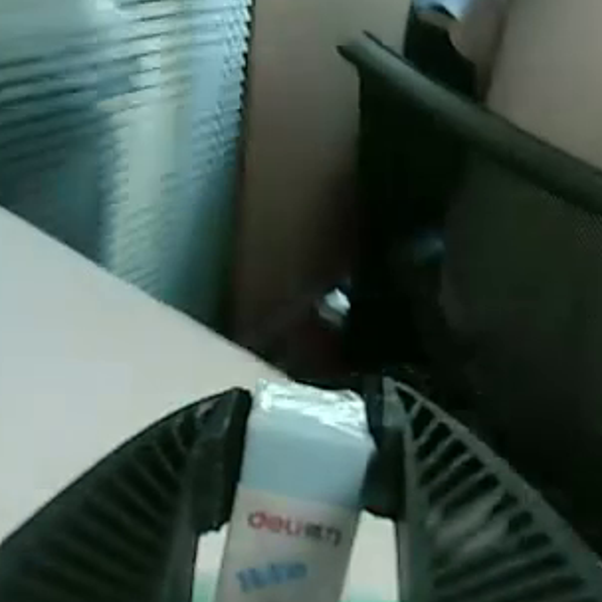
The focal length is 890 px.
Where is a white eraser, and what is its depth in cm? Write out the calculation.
Location: (284, 567)
Opposite edges: (222, 559), (343, 582)
Apparent size = sqrt((343 - 222)**2 + (582 - 559)**2) = 123 px
Physical size ~ 1.8 cm
Depth = focal length * physical size / apparent size = 890 * 1.8 / 123 = 13.0 cm
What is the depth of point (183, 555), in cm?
10.5
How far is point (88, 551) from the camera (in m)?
0.098
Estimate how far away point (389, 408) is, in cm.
13.0
